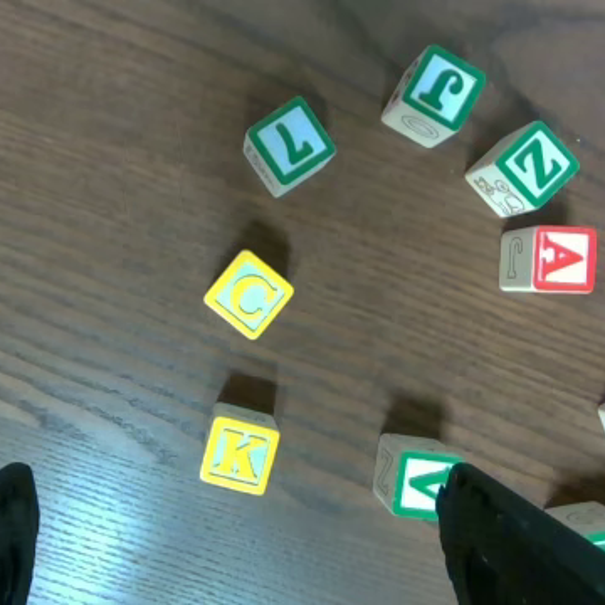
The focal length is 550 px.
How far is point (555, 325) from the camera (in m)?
0.279
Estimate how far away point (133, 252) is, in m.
0.269
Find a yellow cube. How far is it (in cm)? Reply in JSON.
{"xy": [251, 293], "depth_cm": 24.1}
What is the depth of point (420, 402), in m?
0.276
